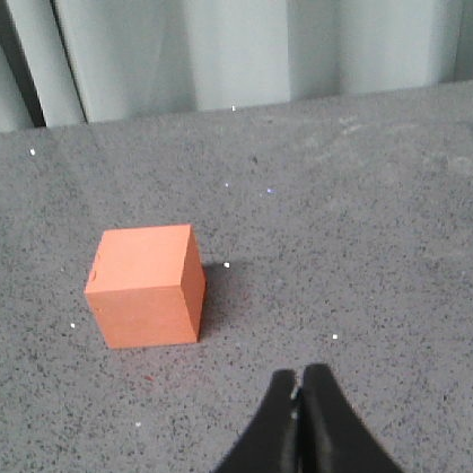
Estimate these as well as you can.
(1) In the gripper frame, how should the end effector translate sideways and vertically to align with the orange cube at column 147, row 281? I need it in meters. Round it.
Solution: 0.10 m left, 0.07 m down
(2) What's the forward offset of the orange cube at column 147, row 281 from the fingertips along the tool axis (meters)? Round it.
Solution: 0.22 m
